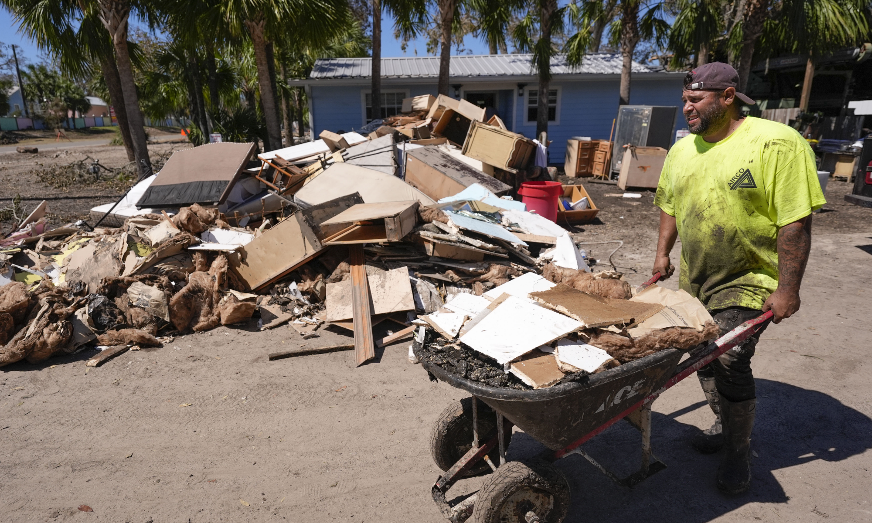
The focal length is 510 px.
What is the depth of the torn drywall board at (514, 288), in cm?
267.8
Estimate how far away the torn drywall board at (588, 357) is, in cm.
206.6
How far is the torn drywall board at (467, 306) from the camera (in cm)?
252.5
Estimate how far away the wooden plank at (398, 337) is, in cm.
475.8
